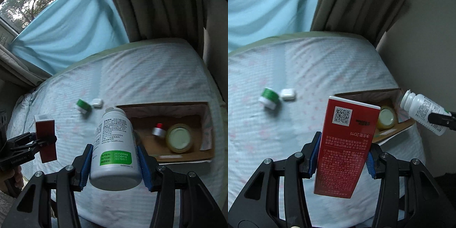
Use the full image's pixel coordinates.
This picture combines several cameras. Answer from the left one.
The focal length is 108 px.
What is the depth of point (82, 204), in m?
0.343
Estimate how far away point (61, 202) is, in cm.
4.6
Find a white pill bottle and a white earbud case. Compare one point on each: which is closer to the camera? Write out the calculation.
White pill bottle: pixel (114, 149), depth ≈ 9.3 cm
White earbud case: pixel (97, 103), depth ≈ 47.6 cm
Comparison: 9.3 < 47.6
Closer to the camera: white pill bottle
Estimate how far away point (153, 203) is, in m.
0.276
